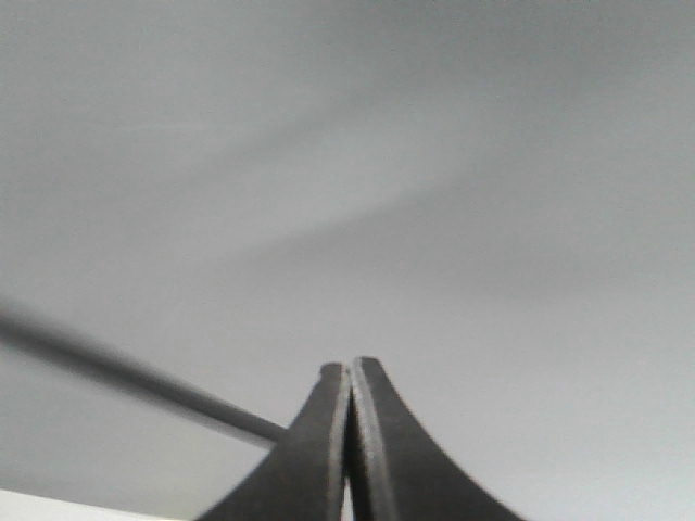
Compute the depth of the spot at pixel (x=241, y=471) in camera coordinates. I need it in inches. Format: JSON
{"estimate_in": 13.2}
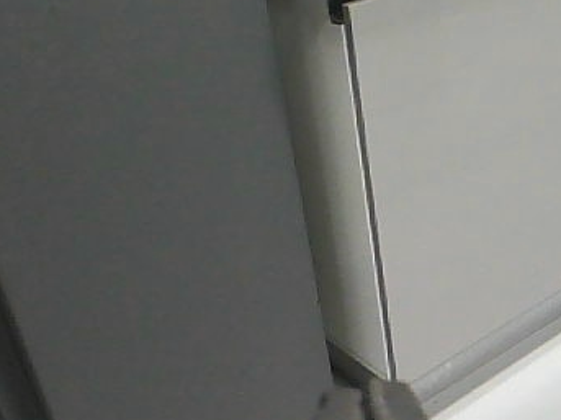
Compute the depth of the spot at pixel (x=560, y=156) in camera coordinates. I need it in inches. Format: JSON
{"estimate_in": 54.4}
